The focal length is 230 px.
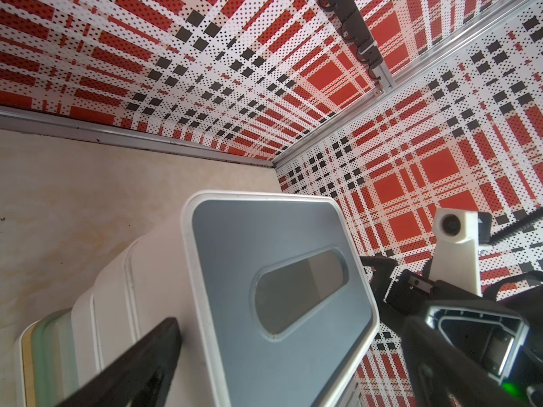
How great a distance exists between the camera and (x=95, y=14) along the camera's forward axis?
1.057ft

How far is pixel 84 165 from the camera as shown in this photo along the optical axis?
429 mm

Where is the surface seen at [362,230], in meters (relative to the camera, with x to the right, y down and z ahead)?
(0.296, 0.080, 0.711)

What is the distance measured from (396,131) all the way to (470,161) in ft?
0.645

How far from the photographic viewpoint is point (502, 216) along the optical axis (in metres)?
0.496

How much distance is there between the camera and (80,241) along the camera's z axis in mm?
388

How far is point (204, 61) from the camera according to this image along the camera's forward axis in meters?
0.434

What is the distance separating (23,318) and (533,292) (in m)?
0.600

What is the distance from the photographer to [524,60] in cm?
46.4

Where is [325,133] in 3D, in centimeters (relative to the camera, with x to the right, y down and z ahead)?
(18.7, -22.3, 76.7)

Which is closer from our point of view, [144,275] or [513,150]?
[144,275]

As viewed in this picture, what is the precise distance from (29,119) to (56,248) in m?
0.210

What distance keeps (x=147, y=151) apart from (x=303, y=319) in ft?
1.679

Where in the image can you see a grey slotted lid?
(279, 282)

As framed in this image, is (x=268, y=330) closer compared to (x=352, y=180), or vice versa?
(x=268, y=330)

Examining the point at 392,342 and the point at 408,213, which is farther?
the point at 392,342

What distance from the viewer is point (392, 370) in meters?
0.669

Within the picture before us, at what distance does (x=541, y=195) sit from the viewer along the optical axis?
17.83 inches
